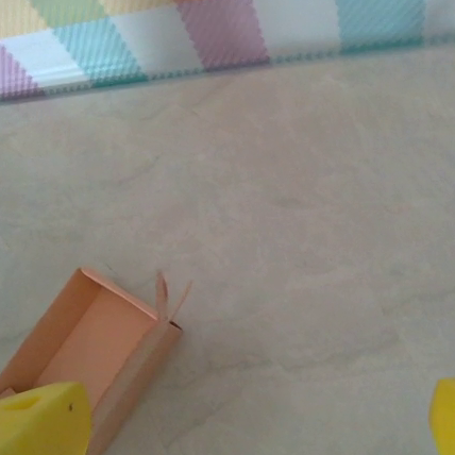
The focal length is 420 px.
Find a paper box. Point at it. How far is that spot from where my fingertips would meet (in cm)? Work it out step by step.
Where the fingertips would meet: pixel (259, 402), depth ≈ 9.3 cm
Paper box: pixel (98, 338), depth ≈ 39.0 cm
Forward = object depth - fingertip depth = 39.0 - 9.3 = 29.7 cm
Right of the fingertips ≈ -14.6 cm
Down from the fingertips ≈ 5.3 cm
Total distance = sqrt(forward^2 + right^2 + down^2) = sqrt(29.7^2 + (-14.6)^2 + 5.3^2) = 33.5 cm
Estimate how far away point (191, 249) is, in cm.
40.7
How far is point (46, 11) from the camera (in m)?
0.495
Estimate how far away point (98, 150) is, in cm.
51.0
